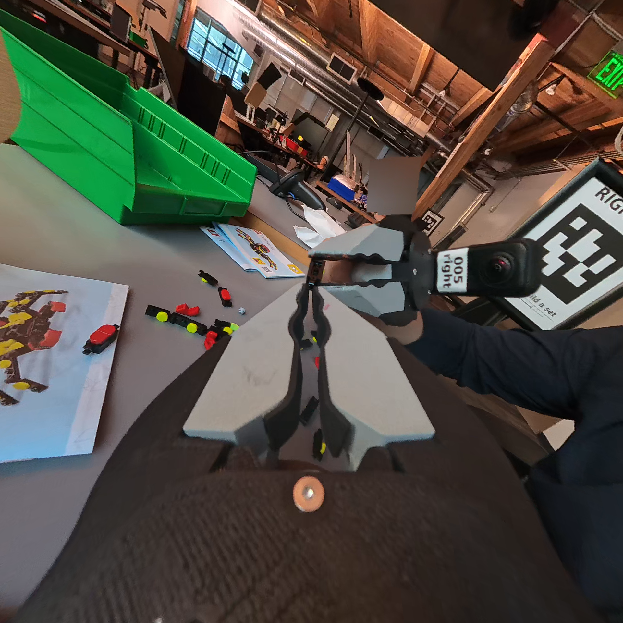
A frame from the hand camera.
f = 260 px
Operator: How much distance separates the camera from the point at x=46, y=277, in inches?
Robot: Depth: 7.2 in.
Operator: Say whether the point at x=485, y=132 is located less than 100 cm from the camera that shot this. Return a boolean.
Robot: false
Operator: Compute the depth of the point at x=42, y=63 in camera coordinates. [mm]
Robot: Looks like 235 mm.
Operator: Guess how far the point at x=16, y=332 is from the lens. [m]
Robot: The depth is 0.145 m.
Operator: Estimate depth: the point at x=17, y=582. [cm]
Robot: It's roughly 8.9 cm from the lens.
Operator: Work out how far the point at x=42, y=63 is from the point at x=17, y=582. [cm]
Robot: Best guess: 37.5 cm.
